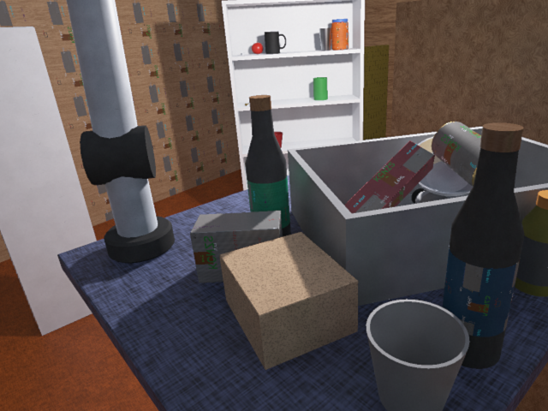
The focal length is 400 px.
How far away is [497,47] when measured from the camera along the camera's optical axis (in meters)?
0.870

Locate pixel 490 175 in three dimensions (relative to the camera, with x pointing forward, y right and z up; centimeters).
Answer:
(31.7, 17.8, 2.4)

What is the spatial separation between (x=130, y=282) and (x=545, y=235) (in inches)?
20.93

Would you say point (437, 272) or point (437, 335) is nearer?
point (437, 335)

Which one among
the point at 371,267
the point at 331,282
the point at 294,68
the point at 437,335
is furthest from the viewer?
the point at 294,68

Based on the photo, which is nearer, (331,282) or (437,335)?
(437,335)

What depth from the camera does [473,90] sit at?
940mm

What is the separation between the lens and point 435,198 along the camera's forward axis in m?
0.629

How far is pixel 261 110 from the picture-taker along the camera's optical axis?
540mm

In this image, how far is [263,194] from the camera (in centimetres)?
57.3

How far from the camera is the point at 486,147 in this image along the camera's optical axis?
1.028 feet

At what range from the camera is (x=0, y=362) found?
1610mm

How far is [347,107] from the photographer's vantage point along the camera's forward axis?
2.292 m

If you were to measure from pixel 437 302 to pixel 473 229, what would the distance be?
17.4 centimetres

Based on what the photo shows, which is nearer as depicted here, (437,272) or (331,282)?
(331,282)

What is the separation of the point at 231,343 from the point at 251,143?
0.270 m

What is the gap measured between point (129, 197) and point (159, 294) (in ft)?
0.507

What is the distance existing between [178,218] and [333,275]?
41.6 centimetres

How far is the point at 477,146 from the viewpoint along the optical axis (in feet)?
1.854

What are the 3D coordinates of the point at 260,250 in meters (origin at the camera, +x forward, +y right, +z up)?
(0.487, -0.016, -0.055)

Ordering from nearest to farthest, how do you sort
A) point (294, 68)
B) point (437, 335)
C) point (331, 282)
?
point (437, 335)
point (331, 282)
point (294, 68)

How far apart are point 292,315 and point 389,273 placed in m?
0.146

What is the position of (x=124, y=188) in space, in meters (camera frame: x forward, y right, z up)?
(0.593, -0.215, 0.024)
